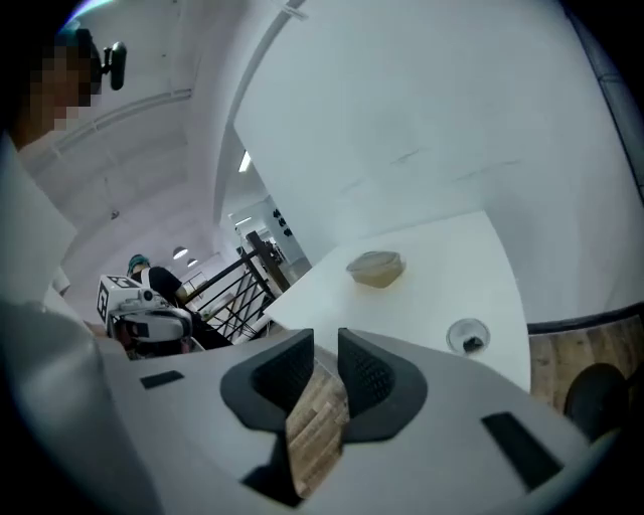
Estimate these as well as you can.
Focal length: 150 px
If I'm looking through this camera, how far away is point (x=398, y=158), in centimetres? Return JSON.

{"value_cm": 52.2}

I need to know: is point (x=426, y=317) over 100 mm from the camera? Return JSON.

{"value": true}

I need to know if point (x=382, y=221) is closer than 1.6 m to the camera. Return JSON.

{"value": true}

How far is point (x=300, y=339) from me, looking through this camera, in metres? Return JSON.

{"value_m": 0.085}

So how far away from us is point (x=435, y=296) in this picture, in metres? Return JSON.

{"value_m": 0.266}

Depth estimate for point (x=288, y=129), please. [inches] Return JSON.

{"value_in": 29.8}

